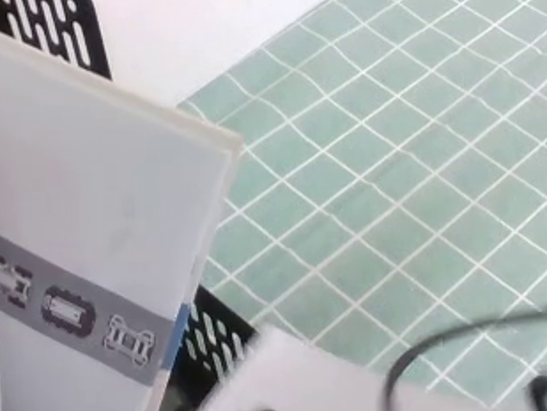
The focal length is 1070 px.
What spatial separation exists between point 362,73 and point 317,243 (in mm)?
195

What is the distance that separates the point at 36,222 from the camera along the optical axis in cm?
53.6

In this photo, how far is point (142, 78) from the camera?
0.83 m

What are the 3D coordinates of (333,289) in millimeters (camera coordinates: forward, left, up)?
(779, -44, -61)

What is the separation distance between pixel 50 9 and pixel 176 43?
0.798 ft

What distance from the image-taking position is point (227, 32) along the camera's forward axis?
886 millimetres

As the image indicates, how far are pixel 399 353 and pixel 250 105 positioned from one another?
0.26 meters

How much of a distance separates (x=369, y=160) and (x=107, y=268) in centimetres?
37.8

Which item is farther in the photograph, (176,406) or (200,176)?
(176,406)

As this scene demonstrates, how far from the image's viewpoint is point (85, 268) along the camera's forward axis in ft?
1.75

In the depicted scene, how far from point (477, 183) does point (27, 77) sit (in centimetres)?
45.0

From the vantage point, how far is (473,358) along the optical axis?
0.75 metres

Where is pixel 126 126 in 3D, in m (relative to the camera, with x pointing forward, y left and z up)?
(0.485, 0.066, 0.036)

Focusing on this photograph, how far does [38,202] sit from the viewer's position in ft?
1.74

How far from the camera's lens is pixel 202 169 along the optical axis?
47.8 cm

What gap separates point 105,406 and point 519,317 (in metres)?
0.34

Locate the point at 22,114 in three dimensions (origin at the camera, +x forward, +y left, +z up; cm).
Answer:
(51.3, 11.9, 4.3)

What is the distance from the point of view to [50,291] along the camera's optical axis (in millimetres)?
552

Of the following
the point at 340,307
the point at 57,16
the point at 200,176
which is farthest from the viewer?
the point at 340,307

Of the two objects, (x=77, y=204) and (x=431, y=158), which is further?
(x=431, y=158)

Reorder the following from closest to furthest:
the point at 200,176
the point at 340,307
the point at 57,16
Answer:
the point at 200,176 < the point at 57,16 < the point at 340,307

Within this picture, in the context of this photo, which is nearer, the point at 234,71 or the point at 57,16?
the point at 57,16

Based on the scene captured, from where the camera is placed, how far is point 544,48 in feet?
3.18
